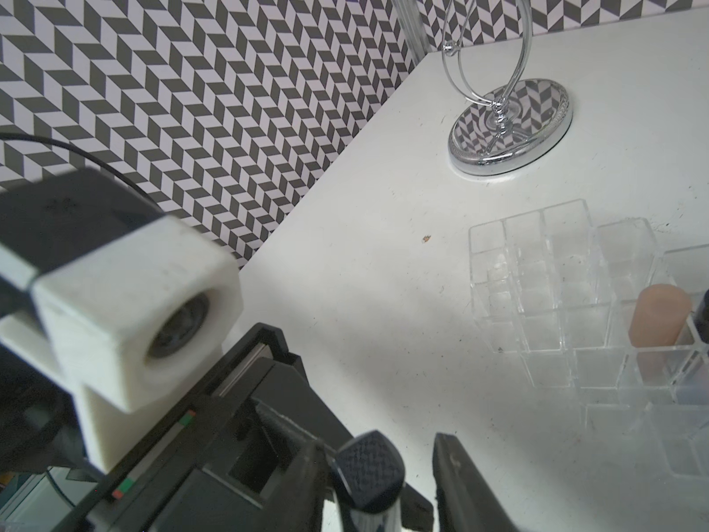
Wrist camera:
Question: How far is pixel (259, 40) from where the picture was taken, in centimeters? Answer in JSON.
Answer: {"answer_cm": 50.9}

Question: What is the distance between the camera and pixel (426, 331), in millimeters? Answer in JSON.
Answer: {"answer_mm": 297}

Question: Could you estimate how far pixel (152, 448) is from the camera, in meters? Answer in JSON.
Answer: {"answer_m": 0.101}

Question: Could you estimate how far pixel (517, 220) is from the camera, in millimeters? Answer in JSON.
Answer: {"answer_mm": 314}

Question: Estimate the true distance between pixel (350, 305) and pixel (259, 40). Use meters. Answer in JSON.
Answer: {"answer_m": 0.445}

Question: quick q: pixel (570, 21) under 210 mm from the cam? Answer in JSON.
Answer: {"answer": false}

